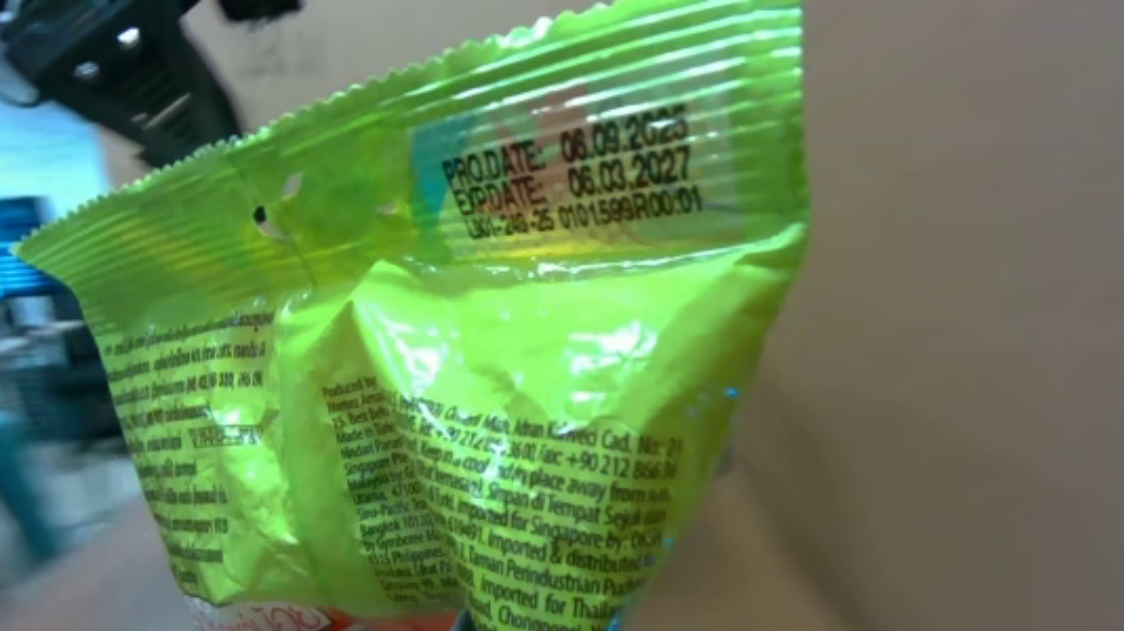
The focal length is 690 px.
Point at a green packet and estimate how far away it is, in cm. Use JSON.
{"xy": [428, 364], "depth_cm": 7.9}
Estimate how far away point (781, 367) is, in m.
0.607
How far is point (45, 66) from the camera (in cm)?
27.9
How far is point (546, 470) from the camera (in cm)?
6.9
